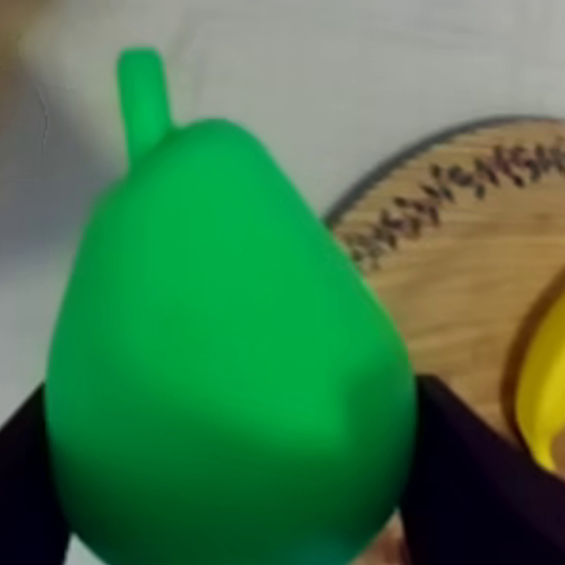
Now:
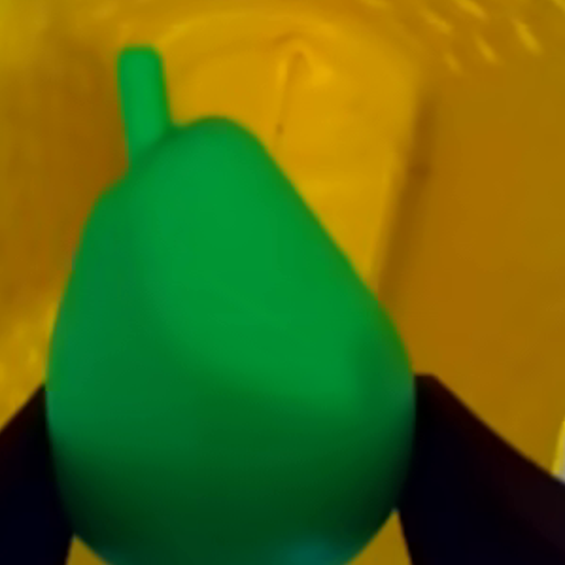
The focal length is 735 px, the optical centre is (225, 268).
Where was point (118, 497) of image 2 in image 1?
on the gripper
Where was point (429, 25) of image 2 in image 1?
out of view
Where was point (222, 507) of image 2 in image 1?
moved
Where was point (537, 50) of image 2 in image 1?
out of view
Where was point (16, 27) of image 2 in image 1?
out of view
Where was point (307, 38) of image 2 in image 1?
out of view
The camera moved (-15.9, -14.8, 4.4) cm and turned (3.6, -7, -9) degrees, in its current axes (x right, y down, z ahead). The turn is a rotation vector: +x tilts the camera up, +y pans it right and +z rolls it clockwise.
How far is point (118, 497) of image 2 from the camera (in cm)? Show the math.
In image 1: it moves with the camera, so can't triangulate
Estimated depth ~ 11.0 cm
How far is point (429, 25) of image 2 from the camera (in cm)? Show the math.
In image 1: out of view, so can't triangulate
Estimated depth ~ 25.2 cm
